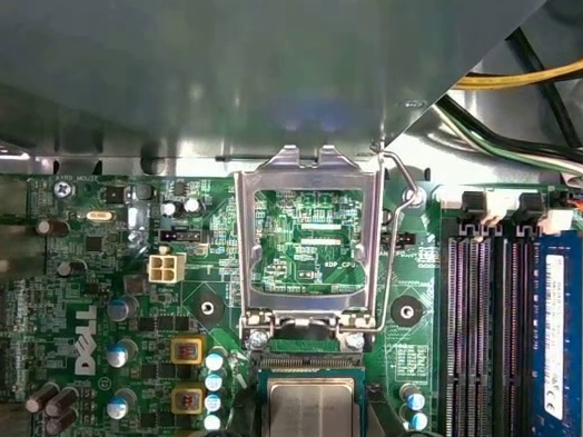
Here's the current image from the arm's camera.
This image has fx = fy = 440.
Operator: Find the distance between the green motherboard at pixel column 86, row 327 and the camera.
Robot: approximately 16.4 cm
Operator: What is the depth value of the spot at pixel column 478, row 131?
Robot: approximately 16.0 cm
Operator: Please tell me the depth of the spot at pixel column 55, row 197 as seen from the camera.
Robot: approximately 16.7 cm
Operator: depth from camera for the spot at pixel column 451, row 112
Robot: approximately 15.8 cm
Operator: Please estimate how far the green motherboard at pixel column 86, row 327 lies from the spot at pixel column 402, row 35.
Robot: approximately 15.2 cm
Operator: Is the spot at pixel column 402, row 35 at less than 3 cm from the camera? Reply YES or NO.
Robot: NO
